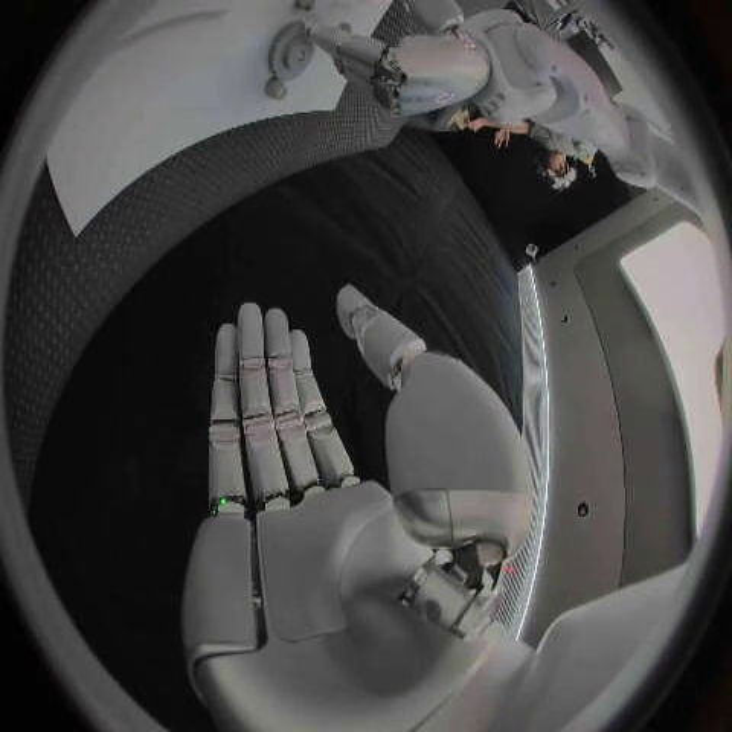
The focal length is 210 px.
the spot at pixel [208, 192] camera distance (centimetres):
19
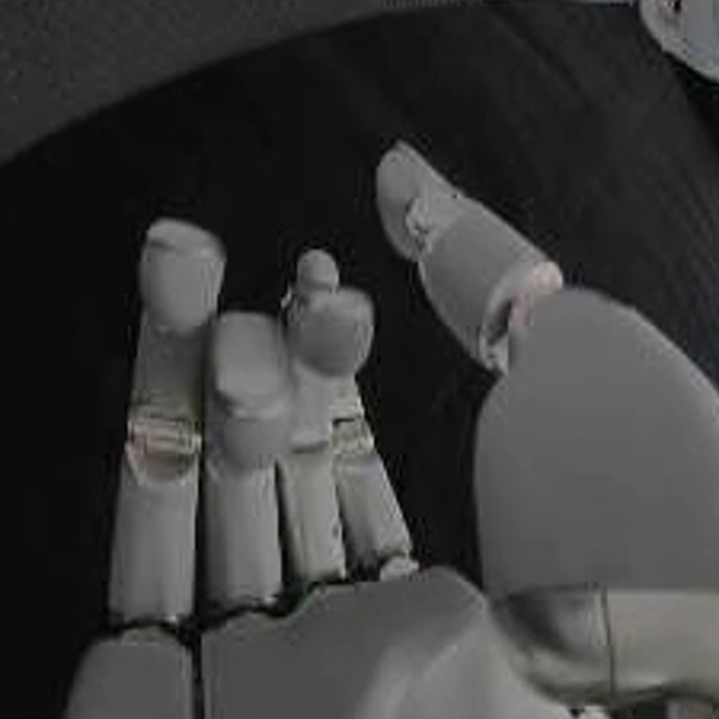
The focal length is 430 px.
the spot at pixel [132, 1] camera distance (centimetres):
21
